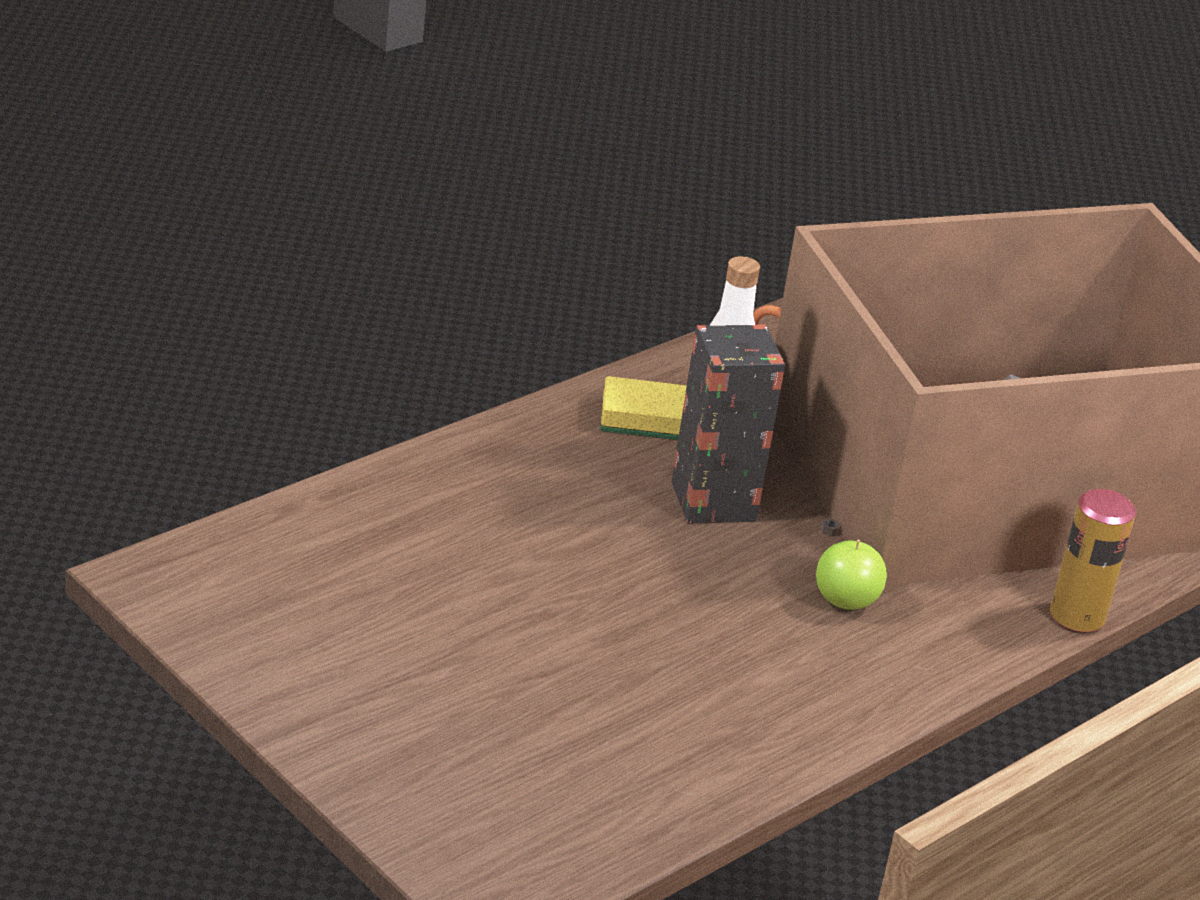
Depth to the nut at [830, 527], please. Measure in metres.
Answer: 2.53 m
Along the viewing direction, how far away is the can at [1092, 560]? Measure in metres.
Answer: 2.40 m
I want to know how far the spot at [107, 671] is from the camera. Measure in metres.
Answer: 3.59 m
